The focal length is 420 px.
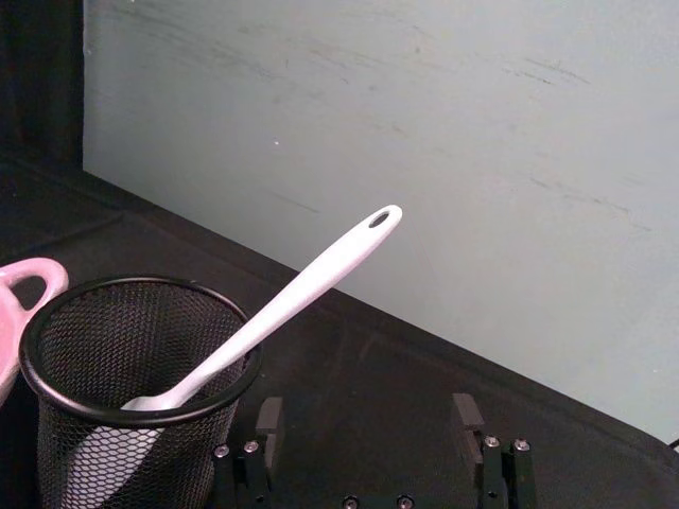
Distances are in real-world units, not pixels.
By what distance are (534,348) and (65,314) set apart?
2.447 ft

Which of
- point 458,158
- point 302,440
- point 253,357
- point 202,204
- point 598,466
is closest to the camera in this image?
point 253,357

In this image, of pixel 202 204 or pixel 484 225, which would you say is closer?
pixel 484 225

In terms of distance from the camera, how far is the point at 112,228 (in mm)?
409

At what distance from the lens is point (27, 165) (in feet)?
1.51

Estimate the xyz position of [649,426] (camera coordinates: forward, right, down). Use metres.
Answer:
(0.738, 0.553, 0.307)

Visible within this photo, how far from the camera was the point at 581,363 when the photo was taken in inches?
28.63

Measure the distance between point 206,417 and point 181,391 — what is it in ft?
0.15

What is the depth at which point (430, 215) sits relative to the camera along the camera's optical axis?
2.317 feet

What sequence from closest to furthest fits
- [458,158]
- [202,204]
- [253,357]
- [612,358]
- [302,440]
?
[253,357] → [302,440] → [458,158] → [612,358] → [202,204]

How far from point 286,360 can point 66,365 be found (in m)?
0.18

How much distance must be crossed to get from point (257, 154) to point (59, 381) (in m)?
0.62

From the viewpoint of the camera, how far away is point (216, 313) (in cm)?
21.2

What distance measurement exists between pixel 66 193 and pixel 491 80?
0.57 metres

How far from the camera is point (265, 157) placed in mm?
755

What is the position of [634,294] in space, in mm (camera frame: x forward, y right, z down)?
(658, 470, 62)

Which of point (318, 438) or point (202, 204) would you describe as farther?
point (202, 204)

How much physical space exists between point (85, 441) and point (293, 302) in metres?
0.09

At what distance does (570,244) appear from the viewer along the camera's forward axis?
65.8 centimetres

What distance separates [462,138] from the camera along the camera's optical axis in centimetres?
64.6

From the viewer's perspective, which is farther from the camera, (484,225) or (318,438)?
(484,225)

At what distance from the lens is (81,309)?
184 mm

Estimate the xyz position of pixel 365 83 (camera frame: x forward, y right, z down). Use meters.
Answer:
(0.658, 0.042, -0.272)
